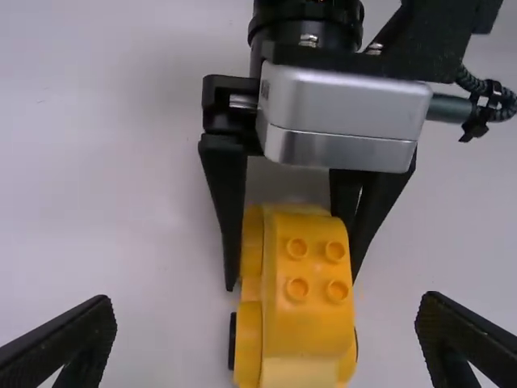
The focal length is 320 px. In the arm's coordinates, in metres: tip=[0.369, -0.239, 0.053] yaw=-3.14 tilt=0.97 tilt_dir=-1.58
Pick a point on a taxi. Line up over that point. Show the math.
Taxi: at (307, 282)
Spot straight below the gripper: (264, 327)
Error right in the image ≈ 0.017 m
Error up in the image ≈ 0.016 m
Image right, in the arm's axes = (cos(yaw), sin(yaw)) = (cos(-3.14), sin(-3.14)) = (-1.000, -0.002)
Image up, in the arm's axes = (-sin(yaw), cos(yaw)) = (0.002, -1.000)
Move = error right × image right + error up × image up = 0.017 × (-1.000, -0.002) + 0.016 × (0.002, -1.000) = (-0.017, -0.016) m
Target = tip + move = (0.369, -0.239) + (-0.017, -0.016) = (0.352, -0.255) m
Distance to move = √((-0.017)² + (-0.016)²) = 0.023 m
Lined up already (within 0.02 m)? 0.023 ≥ 0.02, so no
